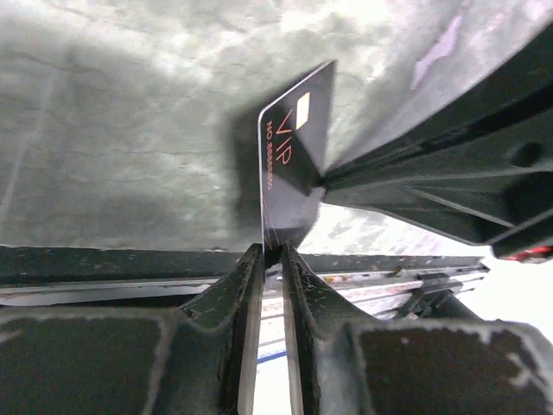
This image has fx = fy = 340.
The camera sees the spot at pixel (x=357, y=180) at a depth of 148 mm.
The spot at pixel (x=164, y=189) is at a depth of 116 mm.
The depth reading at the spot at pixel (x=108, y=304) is 138 mm.
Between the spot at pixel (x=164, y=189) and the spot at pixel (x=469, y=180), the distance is 118 mm.
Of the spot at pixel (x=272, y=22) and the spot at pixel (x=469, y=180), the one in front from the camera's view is the spot at pixel (x=272, y=22).
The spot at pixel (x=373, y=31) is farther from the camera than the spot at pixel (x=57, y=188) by 35 mm.
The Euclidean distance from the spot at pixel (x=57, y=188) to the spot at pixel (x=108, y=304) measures 63 mm.
